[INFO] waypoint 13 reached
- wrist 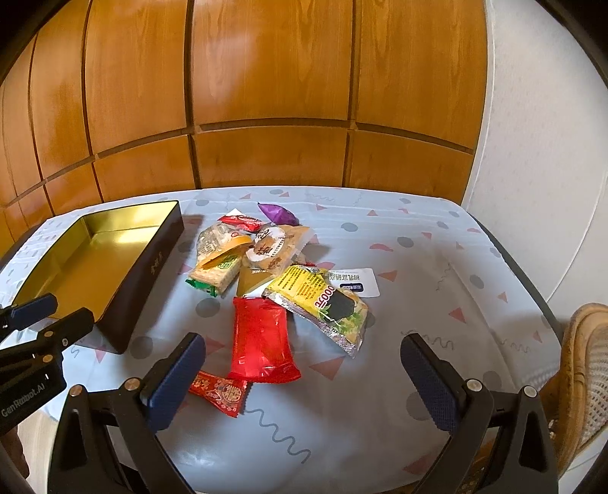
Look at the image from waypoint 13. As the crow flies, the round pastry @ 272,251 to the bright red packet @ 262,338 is 0.113m.
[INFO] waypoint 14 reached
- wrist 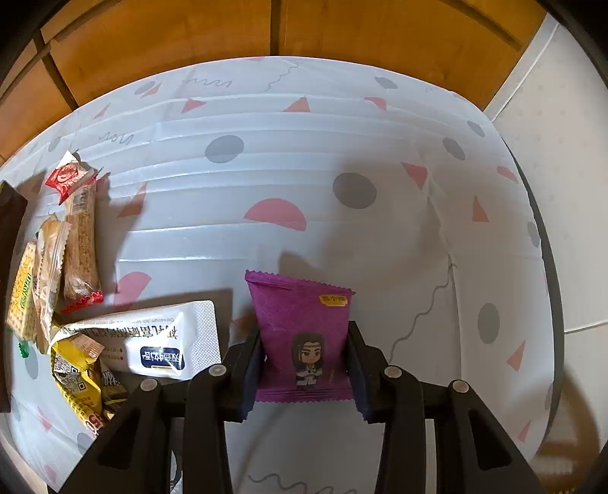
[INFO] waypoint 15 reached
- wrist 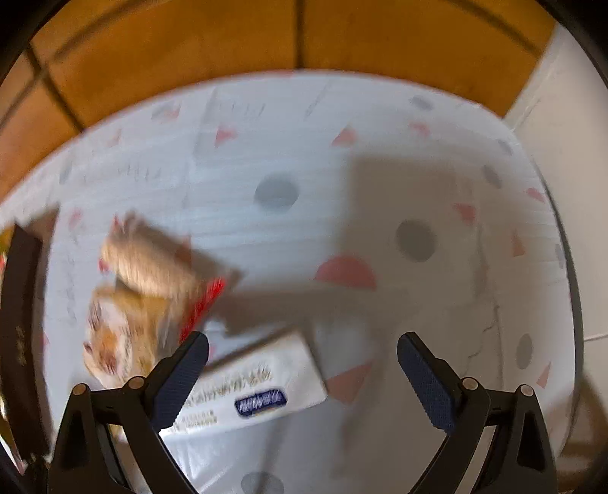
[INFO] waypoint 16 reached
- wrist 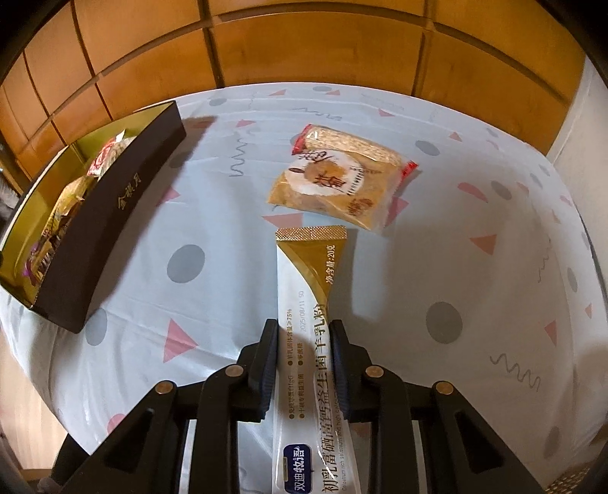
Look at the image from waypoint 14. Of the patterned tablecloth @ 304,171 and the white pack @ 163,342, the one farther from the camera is the patterned tablecloth.
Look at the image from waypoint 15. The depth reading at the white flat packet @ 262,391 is 0.116m.
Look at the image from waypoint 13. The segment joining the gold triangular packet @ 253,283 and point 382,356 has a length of 0.165m.
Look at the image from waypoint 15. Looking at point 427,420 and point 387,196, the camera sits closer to point 427,420.
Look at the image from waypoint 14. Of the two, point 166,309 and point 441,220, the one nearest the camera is point 166,309.
